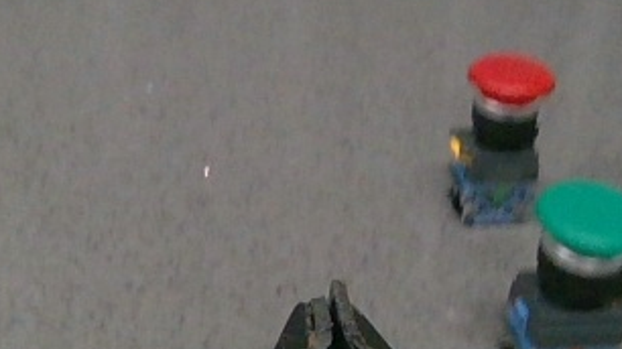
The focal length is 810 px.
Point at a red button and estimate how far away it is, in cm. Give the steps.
Location: (507, 76)
Opposite edges: (470, 79), (553, 79)
Apparent size = 553 - 470 = 83 px
Actual size ≈ 3.6 cm
Depth = focal length * actual size / apparent size = 810 * 3.6 / 83 = 35.1 cm
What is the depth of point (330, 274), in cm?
35.4
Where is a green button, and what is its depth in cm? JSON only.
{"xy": [592, 218], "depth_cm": 26.5}
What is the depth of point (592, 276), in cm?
26.6
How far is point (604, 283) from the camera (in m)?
0.27
